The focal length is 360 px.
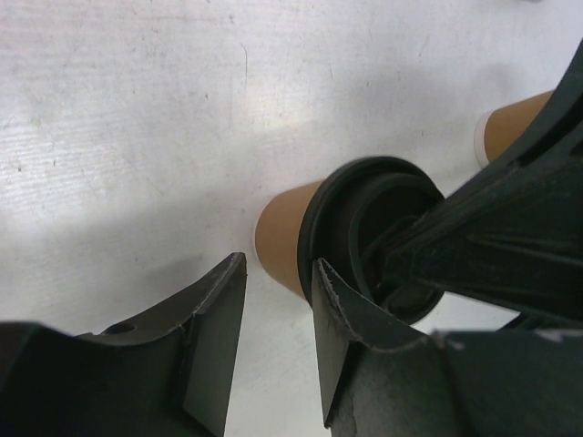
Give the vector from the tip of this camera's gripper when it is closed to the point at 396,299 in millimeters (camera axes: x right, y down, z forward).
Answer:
(53, 17, 12)

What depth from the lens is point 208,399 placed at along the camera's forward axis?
3.61 inches

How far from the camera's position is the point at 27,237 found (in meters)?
0.176

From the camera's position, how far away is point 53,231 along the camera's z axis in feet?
0.596

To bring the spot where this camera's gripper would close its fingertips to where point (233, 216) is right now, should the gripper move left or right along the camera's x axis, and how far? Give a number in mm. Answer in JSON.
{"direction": "left", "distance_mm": 31}

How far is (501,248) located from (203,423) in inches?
4.58

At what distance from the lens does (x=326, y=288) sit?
106 millimetres

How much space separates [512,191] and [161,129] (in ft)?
0.583

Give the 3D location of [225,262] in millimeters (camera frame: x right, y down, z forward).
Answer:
(-24, 15, 134)

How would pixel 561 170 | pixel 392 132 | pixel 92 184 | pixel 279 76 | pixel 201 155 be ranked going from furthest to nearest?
pixel 392 132
pixel 279 76
pixel 201 155
pixel 92 184
pixel 561 170

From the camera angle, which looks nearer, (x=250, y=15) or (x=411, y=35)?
(x=250, y=15)

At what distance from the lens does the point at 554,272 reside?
0.130 meters

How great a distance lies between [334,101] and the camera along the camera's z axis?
0.267 meters

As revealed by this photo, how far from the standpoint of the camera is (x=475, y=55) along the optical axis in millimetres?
349

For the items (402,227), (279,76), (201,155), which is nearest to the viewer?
(402,227)

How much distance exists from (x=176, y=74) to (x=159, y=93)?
0.052 ft

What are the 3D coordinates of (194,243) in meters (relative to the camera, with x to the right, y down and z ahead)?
(-0.058, 0.013, 0.218)

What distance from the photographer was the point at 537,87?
0.408m

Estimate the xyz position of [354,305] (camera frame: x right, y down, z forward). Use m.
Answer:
(0.017, 0.021, 0.092)

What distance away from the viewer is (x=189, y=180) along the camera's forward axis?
215 mm

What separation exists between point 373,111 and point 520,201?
7.14 inches

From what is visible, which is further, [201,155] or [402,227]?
[201,155]

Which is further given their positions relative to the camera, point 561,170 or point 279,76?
point 279,76

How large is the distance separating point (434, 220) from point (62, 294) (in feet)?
0.607

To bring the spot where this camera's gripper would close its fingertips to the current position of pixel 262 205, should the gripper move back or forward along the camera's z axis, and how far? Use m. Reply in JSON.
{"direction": "forward", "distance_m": 0.091}

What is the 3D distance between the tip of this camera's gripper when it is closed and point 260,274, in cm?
9.4

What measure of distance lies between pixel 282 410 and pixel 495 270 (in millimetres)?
184
